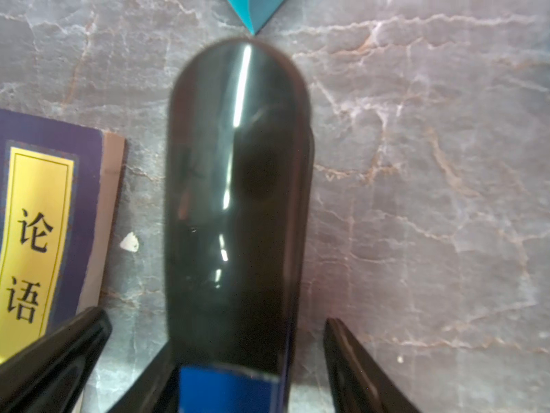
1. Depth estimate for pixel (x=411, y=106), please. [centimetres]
It's about 9.8 centimetres away.
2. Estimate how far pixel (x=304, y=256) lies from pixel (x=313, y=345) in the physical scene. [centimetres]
About 3.7 centimetres, straight-line.
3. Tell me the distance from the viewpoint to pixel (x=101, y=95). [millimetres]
Around 103 millimetres.
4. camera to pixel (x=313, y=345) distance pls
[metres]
I'd say 0.103 metres.
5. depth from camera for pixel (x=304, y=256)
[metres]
Around 0.101 metres.
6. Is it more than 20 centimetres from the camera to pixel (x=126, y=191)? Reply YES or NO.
NO
